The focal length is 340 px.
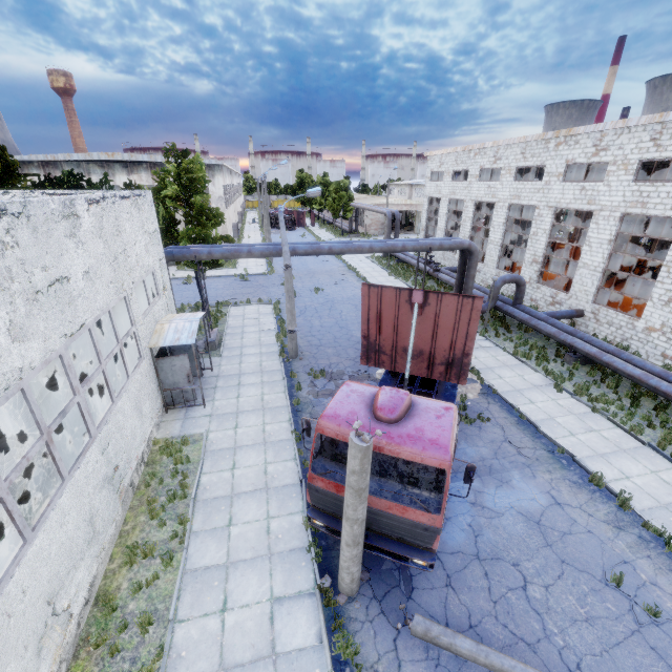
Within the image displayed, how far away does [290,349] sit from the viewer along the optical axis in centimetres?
1720

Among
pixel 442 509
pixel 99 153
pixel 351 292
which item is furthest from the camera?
pixel 99 153

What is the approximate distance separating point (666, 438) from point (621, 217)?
12740 millimetres

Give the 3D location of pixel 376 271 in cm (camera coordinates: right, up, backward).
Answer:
(416, 664, -3456)

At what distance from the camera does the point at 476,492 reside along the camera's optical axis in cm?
995

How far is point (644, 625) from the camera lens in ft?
22.9

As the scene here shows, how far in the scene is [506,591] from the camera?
7.55 m

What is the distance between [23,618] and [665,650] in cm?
1167

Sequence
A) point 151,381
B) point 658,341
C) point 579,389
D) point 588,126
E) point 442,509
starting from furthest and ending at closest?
point 588,126, point 658,341, point 579,389, point 151,381, point 442,509

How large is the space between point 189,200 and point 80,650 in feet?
66.7

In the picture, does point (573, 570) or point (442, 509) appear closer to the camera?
point (442, 509)

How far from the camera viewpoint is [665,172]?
25.2m

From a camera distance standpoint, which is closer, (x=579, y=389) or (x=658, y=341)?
(x=579, y=389)

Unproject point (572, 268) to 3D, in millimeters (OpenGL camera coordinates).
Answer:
(17760, 5080, -25203)

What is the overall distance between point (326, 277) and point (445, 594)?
27.4 meters

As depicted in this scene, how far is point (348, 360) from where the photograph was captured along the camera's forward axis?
1727 cm

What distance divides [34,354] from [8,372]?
71cm

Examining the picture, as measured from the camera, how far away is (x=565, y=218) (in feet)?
253

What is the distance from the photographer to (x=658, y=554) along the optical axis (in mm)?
8312

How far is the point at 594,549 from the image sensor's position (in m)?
8.42

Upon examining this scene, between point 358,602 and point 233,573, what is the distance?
2.95m

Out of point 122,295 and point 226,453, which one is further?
point 226,453

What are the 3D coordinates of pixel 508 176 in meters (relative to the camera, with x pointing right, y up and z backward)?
(13.29, 12.24, -25.84)
